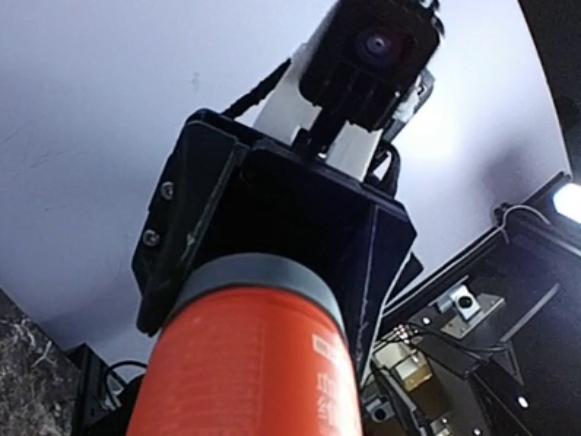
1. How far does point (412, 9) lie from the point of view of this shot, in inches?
6.1 in.
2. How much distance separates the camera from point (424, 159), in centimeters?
81.3 cm.
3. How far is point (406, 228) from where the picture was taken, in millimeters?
187 mm.
